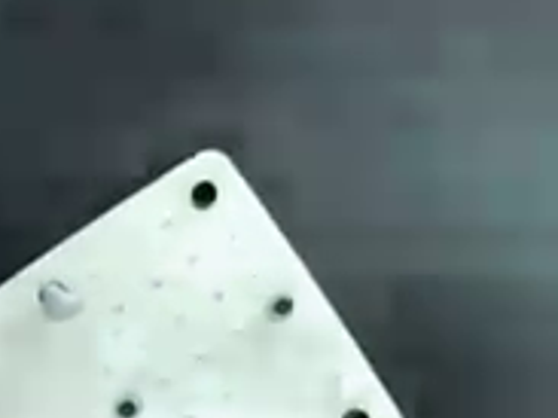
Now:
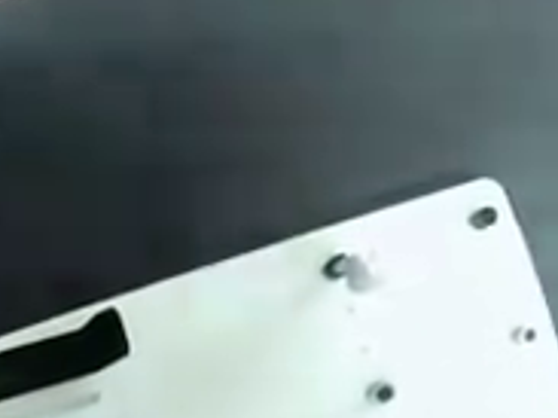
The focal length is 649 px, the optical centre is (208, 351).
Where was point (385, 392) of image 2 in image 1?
[128, 407]
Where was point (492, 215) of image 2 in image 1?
[212, 188]
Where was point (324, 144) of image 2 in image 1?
[32, 172]
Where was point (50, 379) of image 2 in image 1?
out of view
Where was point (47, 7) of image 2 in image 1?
out of view
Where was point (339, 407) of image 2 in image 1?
out of view
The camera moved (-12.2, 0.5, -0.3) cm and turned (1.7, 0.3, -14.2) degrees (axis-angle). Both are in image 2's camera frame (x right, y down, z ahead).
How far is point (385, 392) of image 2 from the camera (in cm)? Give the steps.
Same point in image 1: (128, 407)
Lens distortion: small
With the camera's turn undone = (128, 407) rotated by (-1.7, -0.3, 14.2) degrees = (111, 404)
Parallax in x = 111 − 385 = -274 px
Pixels from centre = 111 − 208 = -97 px
Depth = (focal length × move right − pixels from centre × move ahead) ÷ parallax = (649 × (-12.2) − (-97) × (-0.3)) ÷ (-274) = (-7917.8 − 29.1) ÷ (-274) = -7946.9 ÷ (-274) = 29.0 cm
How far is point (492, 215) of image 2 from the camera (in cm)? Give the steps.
Same point in image 1: (212, 188)
Lens distortion: too large to triangulate
Depth by eye ≈ 29.5 cm
